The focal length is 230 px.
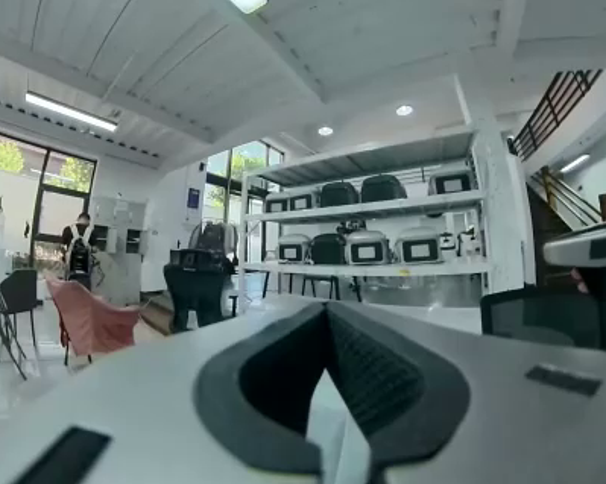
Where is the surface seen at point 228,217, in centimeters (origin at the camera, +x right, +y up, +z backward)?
(-206.7, 63.0, -623.3)

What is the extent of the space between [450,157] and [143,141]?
469.4 cm

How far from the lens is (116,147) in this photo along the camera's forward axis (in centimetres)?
345.1

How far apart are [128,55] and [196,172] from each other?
3761mm

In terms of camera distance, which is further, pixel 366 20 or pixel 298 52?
pixel 298 52

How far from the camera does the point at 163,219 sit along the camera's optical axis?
14.510ft

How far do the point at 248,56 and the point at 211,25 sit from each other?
1.534 feet

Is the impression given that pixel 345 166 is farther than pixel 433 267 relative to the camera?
Yes

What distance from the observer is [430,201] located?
4.017ft

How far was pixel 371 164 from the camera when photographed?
1.81 meters

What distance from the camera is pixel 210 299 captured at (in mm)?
1905

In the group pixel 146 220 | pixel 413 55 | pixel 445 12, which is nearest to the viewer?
pixel 445 12

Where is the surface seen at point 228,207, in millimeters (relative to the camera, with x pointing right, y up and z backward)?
(-2081, 925, -6217)

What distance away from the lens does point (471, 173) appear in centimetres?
125.4

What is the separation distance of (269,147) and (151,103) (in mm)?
5490

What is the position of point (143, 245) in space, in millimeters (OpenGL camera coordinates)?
(-2897, -160, -3822)

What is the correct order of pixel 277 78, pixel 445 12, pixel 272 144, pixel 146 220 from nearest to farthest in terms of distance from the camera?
1. pixel 445 12
2. pixel 277 78
3. pixel 146 220
4. pixel 272 144

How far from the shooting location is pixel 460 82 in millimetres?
1416

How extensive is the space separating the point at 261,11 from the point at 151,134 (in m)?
3.02

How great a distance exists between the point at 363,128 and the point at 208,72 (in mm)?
5192

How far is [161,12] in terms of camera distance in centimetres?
106.8

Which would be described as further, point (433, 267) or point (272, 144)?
point (272, 144)

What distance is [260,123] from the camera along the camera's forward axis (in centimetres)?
266.3
